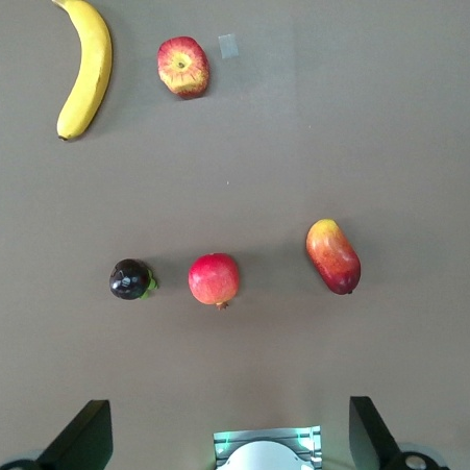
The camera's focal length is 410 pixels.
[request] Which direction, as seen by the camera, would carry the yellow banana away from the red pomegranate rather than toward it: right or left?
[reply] left
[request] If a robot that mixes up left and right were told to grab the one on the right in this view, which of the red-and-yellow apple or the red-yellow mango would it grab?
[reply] the red-and-yellow apple
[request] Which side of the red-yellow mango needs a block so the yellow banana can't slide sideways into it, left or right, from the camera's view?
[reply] left
